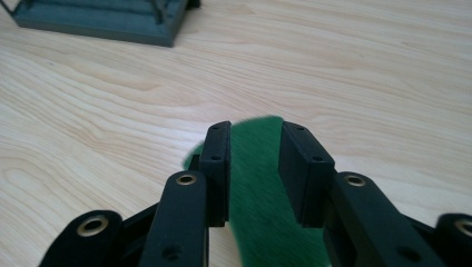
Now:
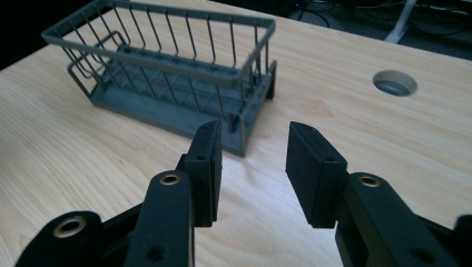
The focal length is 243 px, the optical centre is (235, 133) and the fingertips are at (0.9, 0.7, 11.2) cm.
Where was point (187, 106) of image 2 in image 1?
[114, 9]
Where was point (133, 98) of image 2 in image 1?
[59, 10]
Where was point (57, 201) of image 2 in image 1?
out of view
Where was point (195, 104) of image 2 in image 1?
[121, 6]
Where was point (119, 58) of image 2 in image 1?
out of view
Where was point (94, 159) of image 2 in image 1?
[21, 65]
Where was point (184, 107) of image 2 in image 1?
[111, 10]
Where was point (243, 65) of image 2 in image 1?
out of view
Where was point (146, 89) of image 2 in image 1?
[72, 1]
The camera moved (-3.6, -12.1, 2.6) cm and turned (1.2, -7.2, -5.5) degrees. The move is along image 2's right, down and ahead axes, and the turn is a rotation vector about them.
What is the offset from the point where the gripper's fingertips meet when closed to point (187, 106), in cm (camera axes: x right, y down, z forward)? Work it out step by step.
In image 1: (114, 9)
Lens distortion: small
Without the rotation = (114, 9) rotated by (-1.2, 7.2, 5.5) degrees = (162, 12)
Parallax in y = 12 − 106 = -94 px
Pixels from centre = 12 − 133 = -121 px
Depth = (focal length × move down − pixels from centre × move ahead) ÷ parallax = (243 × (-12.1) − (-121) × 2.6) ÷ (-94) = (-2940.3 − (-314.6)) ÷ (-94) = -2625.7 ÷ (-94) = 27.9 cm
Right of the camera = (x − centre x) × depth ÷ focal length = (187 − 235) × 27.9 ÷ 243 = -5.5 cm
Down from the camera = (y − centre y) × depth ÷ focal length = (106 − 133) × 27.9 ÷ 243 = -3.1 cm
From the fingertips = (right, down, depth) − fingertips = (-5.5, -3.1, 27.9) − (0.9, 0.7, 11.2) = (-6.4, -3.8, 16.7) cm
Would closing now pinch that exact spot? no
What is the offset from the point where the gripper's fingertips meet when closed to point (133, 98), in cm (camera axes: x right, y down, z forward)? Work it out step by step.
In image 1: (59, 10)
Lens distortion: small
Without the rotation = (59, 10) rotated by (-1.2, 7.2, 5.5) degrees = (114, 12)
Parallax in y = 12 − 98 = -86 px
Pixels from centre = 12 − 133 = -121 px
Depth = (focal length × move down − pixels from centre × move ahead) ÷ parallax = (243 × (-12.1) − (-121) × 2.6) ÷ (-86) = (-2940.3 − (-314.6)) ÷ (-86) = -2625.7 ÷ (-86) = 30.5 cm
Right of the camera ≈ -13.0 cm
Down from the camera ≈ -4.4 cm
From the fingertips = (right, down, depth) − fingertips = (-13.0, -4.4, 30.5) − (0.9, 0.7, 11.2) = (-13.9, -5.1, 19.3) cm
Would closing now pinch that exact spot? no
